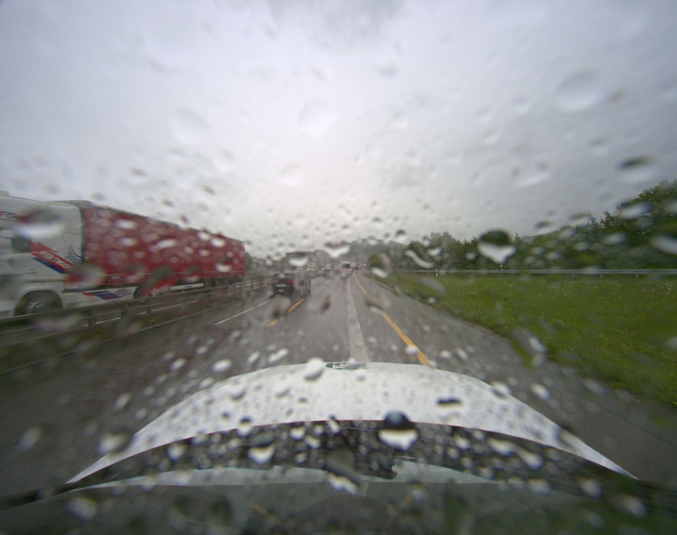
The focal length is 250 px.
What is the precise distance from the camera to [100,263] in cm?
948

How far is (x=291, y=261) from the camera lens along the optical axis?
12.6 m

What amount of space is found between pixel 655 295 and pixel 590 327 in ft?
18.5

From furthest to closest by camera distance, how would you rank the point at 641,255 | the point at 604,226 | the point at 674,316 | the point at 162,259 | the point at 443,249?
the point at 443,249 → the point at 604,226 → the point at 641,255 → the point at 162,259 → the point at 674,316

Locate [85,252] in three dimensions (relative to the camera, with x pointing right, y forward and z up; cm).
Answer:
(-912, 897, 48)

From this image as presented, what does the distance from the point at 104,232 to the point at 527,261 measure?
36.7m

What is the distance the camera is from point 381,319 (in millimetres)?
7444

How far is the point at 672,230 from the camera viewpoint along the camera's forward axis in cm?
1841

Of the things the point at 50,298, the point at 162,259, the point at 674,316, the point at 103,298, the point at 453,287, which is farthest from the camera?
the point at 453,287

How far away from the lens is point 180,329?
8139mm

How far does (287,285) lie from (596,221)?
2970cm

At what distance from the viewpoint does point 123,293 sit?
1037cm

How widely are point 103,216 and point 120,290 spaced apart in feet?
9.43

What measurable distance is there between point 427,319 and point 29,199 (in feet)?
42.1

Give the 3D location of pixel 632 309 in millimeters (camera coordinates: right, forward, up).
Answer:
(8070, 7055, -1202)

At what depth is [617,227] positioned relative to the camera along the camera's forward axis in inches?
866

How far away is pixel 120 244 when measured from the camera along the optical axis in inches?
405

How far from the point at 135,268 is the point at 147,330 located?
6196 mm

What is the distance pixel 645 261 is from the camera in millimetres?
19800

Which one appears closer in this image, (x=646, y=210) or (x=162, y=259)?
(x=162, y=259)

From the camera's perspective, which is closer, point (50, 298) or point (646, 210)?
point (50, 298)

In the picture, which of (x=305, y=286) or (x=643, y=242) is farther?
(x=643, y=242)

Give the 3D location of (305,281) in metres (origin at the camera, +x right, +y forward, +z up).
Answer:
(-1.88, 12.56, -0.77)
